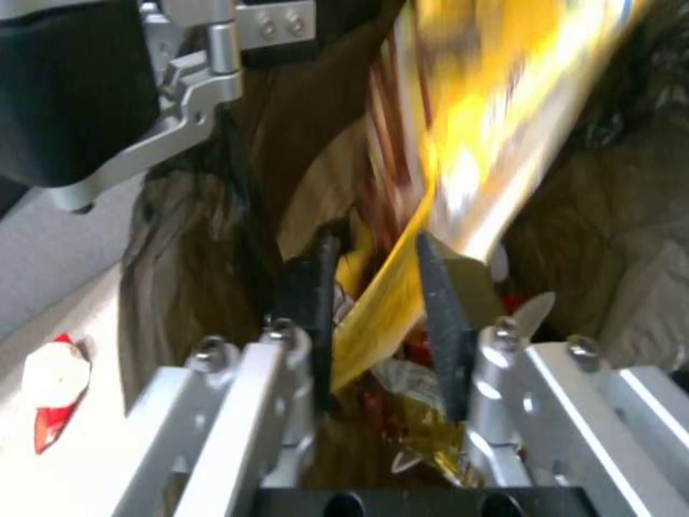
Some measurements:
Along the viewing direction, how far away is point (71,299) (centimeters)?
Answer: roughly 80.8 centimeters
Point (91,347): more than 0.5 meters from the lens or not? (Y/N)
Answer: Y
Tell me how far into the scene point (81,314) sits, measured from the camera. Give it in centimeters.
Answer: roughly 77.0 centimeters
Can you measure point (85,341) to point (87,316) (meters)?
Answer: roughly 0.050 meters
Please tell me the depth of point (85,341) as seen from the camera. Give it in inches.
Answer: roughly 28.6 inches
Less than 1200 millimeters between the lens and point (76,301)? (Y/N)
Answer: Y
